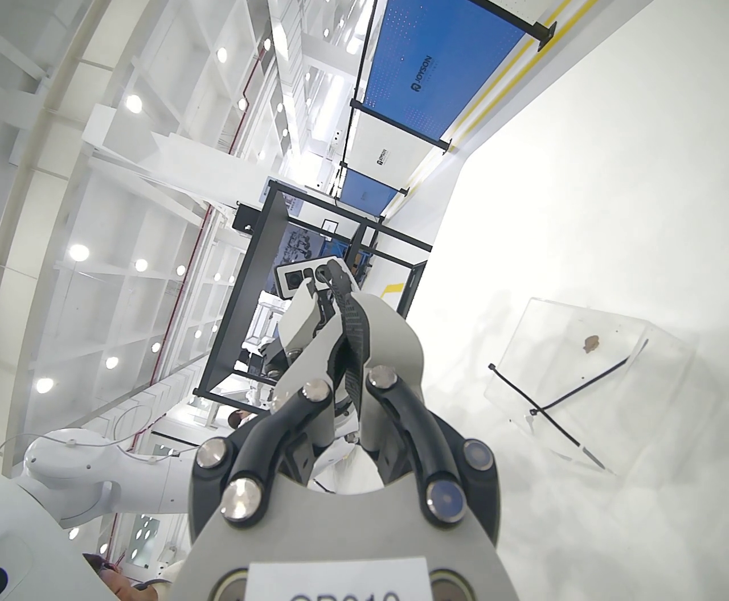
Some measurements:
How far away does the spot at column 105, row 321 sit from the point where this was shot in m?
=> 2.72 m
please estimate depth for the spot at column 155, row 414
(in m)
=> 3.42 m
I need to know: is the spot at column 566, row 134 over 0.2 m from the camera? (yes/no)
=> yes
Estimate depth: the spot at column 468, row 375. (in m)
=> 0.34 m
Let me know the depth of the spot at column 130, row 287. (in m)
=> 2.93 m
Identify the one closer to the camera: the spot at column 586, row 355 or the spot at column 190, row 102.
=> the spot at column 586, row 355
